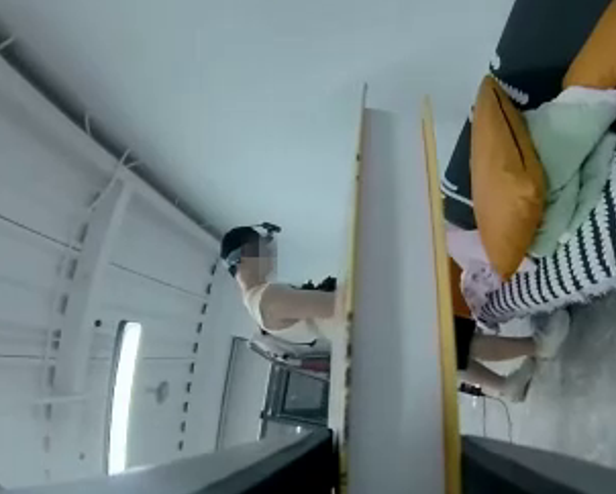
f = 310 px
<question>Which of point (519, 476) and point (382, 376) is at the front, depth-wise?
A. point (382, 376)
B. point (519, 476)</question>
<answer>B.</answer>
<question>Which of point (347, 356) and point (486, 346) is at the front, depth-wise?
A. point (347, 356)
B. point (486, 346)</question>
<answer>A.</answer>
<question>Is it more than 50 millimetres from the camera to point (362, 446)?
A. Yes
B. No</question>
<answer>A.</answer>
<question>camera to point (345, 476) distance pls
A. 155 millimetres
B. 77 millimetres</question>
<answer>B.</answer>
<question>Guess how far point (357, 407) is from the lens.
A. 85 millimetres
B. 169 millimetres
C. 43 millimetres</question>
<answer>A.</answer>
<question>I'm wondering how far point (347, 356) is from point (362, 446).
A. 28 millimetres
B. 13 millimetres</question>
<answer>A.</answer>
